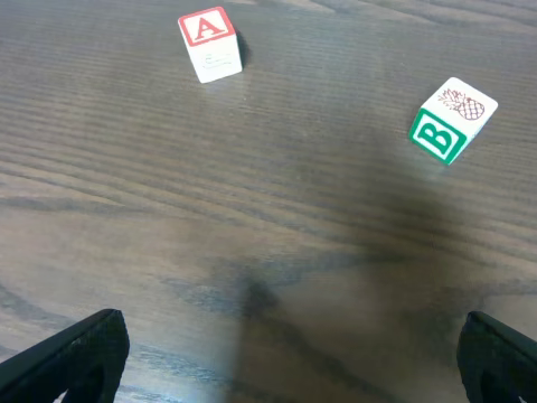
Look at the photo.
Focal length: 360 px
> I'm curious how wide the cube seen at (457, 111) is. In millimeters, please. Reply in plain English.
Side to side, the width of the cube seen at (457, 111) is about 31 mm.
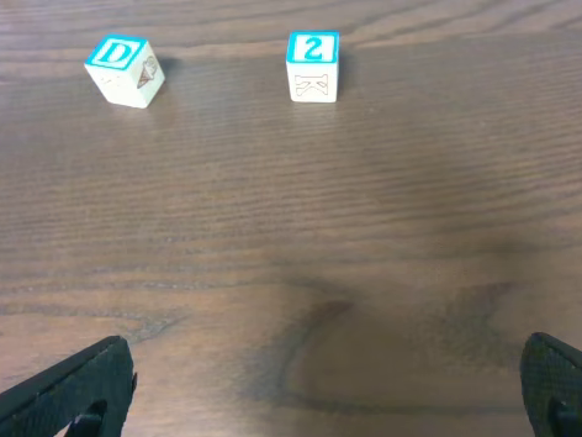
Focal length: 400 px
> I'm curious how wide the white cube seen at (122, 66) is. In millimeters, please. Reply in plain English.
Side to side, the width of the white cube seen at (122, 66) is about 40 mm.
